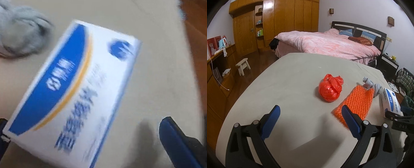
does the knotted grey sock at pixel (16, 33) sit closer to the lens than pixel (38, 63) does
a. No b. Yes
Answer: b
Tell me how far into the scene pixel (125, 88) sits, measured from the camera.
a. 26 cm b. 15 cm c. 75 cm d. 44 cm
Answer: b
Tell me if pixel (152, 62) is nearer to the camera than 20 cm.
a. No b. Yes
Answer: b
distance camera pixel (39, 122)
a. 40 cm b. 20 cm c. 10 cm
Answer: c
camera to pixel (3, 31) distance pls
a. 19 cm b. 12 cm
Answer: b
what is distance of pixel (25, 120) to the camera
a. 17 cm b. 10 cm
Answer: b
